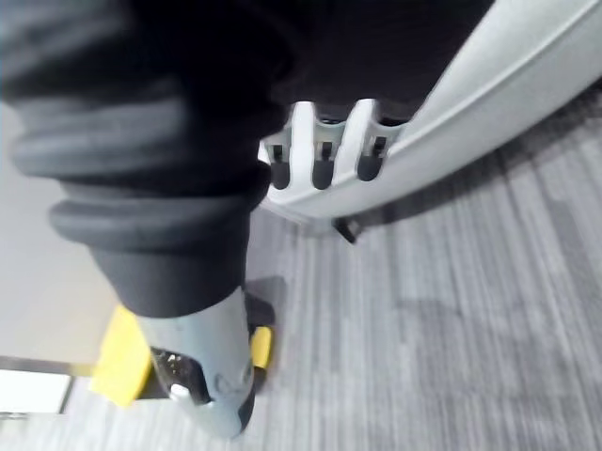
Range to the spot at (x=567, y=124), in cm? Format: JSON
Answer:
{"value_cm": 56.1}
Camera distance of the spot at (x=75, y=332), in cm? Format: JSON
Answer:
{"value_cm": 81.1}
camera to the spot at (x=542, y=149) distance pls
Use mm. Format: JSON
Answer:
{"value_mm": 581}
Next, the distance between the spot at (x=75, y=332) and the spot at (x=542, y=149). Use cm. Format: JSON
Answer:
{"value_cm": 123.3}
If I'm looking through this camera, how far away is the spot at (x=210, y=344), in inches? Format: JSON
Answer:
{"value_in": 3.2}
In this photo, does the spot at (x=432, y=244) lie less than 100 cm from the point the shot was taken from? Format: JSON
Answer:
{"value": true}
